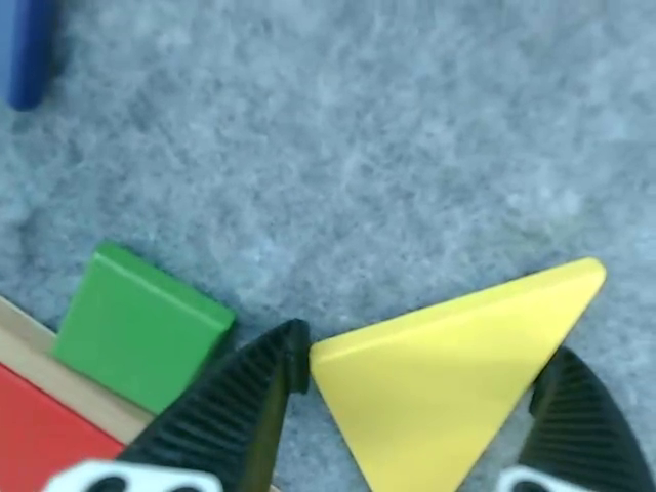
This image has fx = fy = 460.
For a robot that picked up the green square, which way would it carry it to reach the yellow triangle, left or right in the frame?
Right.

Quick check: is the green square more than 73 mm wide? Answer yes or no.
No.

